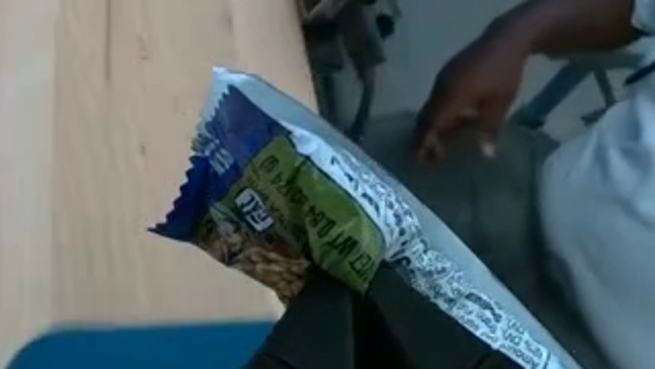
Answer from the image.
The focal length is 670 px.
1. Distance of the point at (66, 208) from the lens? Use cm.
27.9cm
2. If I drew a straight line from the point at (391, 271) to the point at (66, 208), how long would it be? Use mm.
216mm
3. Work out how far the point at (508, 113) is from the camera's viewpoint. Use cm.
78.2cm
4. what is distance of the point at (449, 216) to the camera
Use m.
0.738m
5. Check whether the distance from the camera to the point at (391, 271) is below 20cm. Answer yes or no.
Yes
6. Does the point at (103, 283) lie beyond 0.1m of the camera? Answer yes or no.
Yes
